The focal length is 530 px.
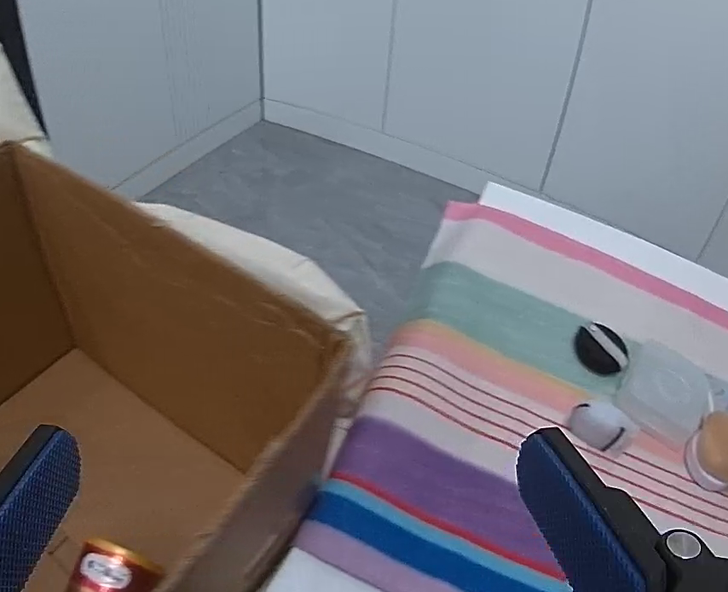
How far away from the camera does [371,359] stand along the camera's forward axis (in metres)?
0.410

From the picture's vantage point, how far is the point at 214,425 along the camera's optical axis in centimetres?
35.6

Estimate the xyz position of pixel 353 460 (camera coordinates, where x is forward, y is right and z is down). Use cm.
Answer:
(35.1, -0.6, 11.4)

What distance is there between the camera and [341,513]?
322 millimetres

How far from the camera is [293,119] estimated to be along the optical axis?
1560mm

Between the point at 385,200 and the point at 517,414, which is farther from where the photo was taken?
the point at 385,200

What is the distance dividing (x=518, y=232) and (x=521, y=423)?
0.241 metres

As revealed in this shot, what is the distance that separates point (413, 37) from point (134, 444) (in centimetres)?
117.5

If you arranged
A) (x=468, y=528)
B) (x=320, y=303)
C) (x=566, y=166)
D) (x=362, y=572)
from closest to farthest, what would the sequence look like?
(x=362, y=572) < (x=468, y=528) < (x=320, y=303) < (x=566, y=166)

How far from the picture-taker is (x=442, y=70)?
1231 mm

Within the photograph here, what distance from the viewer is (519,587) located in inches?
11.69

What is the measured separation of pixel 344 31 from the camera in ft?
4.213

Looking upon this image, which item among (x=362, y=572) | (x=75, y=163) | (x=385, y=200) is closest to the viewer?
(x=362, y=572)

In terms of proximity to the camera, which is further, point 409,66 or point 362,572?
point 409,66

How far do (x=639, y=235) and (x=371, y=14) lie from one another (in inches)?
35.20

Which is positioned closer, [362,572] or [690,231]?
[362,572]

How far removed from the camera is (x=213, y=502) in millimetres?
357

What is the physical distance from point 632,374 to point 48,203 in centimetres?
46.7

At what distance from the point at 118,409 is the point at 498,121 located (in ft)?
3.756

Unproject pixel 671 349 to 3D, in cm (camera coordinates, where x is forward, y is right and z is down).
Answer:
(42.2, 28.5, 5.0)

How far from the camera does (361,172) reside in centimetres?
143.9

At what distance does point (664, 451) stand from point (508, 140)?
1037 mm

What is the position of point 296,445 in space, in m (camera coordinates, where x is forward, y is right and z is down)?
(0.192, -0.025, 0.057)
